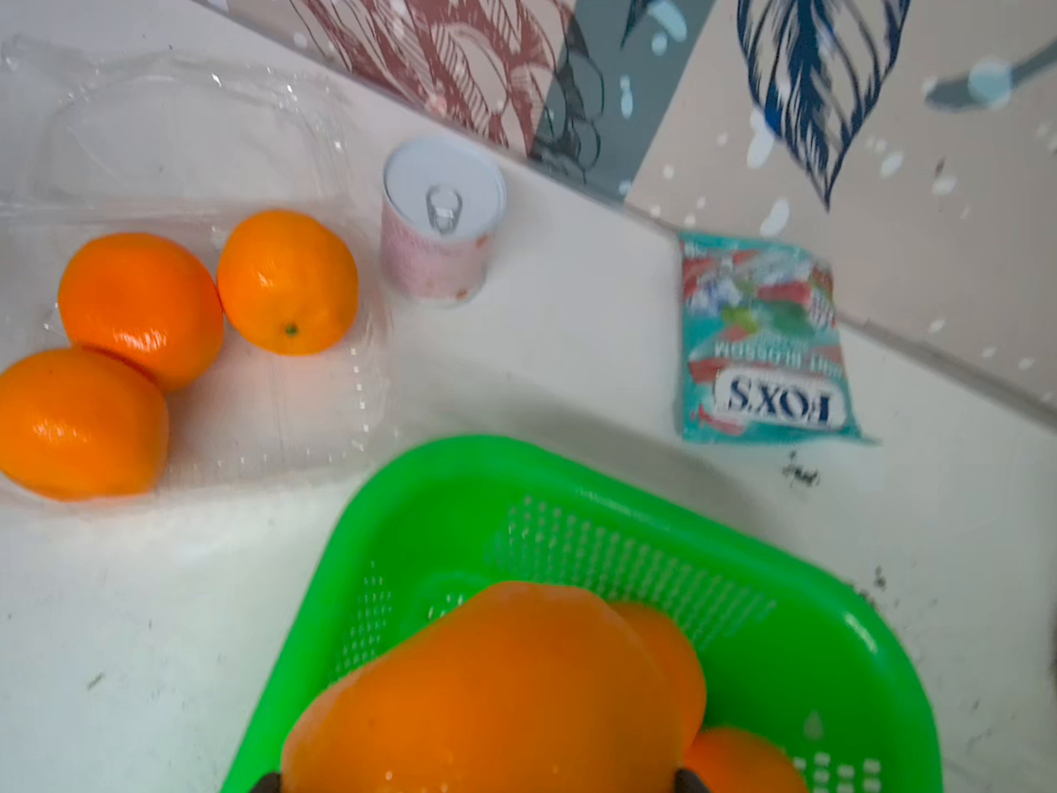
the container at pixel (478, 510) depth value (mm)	263
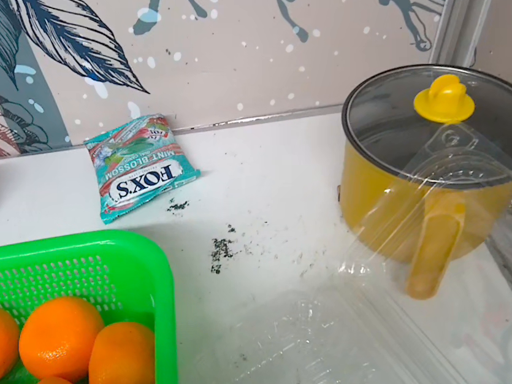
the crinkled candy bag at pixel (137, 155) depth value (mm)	548
